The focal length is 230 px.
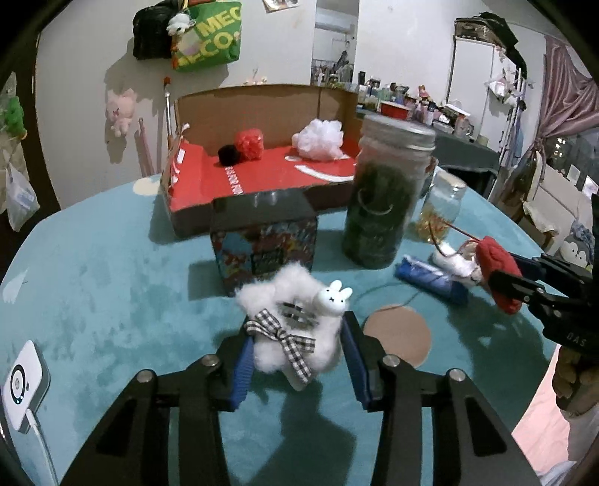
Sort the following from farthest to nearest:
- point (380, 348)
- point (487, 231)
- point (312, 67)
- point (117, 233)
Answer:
point (312, 67), point (487, 231), point (117, 233), point (380, 348)

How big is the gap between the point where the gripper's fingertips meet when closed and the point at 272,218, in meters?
0.062

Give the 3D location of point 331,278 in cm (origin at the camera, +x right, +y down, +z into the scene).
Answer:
(2.6, 1.6, 19.2)

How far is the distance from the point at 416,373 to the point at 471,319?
14.8cm

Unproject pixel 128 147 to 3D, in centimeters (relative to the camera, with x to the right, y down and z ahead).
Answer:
(-97.0, -63.5, 91.3)

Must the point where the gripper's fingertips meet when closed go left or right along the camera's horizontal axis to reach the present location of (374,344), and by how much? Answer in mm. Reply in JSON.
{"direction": "right", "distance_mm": 32}

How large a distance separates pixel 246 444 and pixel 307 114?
514mm

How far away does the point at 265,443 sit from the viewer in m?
0.096

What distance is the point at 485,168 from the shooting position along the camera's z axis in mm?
1114

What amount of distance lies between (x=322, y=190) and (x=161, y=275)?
0.180 meters

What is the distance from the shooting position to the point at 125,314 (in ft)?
0.477

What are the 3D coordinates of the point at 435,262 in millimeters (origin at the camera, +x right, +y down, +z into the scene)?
(139, 3, 207)

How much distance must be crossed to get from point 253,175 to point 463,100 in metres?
2.060

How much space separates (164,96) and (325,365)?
137.1cm

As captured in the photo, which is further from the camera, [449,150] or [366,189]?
[449,150]

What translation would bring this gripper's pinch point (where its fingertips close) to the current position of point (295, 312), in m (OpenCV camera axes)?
(-0.002, -0.009, -0.019)

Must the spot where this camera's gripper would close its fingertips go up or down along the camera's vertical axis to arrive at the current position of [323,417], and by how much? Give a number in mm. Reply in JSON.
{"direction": "down", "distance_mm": 57}

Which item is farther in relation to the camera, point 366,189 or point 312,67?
point 312,67

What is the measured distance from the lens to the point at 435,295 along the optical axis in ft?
0.596

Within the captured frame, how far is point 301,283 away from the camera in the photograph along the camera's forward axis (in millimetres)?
122

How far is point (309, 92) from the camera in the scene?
0.374 meters

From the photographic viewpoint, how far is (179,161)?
285 millimetres

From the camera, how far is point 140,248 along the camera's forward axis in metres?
0.204

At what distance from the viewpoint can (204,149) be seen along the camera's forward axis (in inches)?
14.84

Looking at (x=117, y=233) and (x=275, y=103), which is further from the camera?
(x=275, y=103)

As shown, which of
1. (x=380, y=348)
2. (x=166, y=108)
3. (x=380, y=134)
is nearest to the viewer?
(x=380, y=348)

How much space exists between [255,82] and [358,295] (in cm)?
127.0
